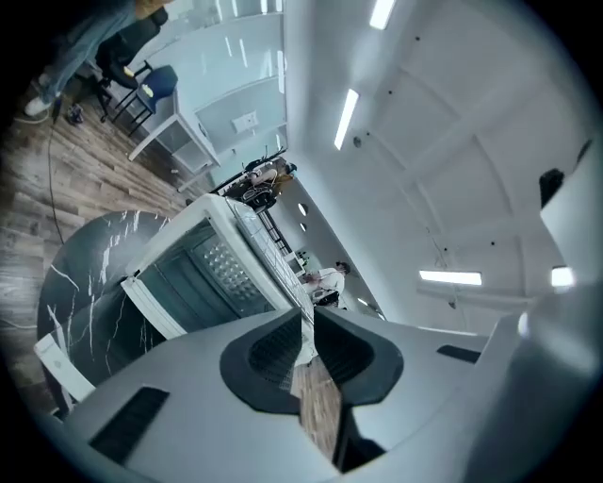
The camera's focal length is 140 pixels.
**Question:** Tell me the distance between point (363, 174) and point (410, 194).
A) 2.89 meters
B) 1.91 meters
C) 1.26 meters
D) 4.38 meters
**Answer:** C

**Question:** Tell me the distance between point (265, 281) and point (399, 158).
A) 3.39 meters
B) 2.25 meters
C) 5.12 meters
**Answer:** A

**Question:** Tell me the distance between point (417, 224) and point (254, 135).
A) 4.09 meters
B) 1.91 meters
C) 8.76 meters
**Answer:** A

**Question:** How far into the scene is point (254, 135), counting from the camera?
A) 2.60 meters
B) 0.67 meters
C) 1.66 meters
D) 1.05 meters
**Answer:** A

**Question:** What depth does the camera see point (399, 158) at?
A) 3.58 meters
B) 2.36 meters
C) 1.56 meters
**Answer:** B

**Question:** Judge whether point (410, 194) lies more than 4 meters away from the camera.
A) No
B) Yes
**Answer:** A

